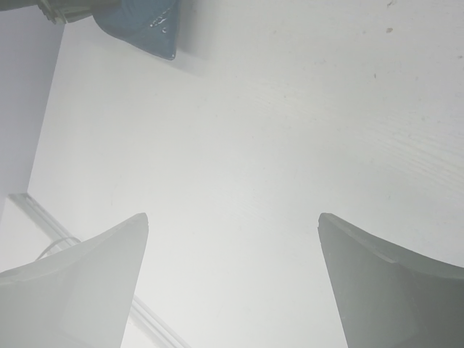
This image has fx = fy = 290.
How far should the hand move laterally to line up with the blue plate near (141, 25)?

left: 120 mm

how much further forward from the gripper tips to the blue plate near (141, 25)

approximately 318 mm

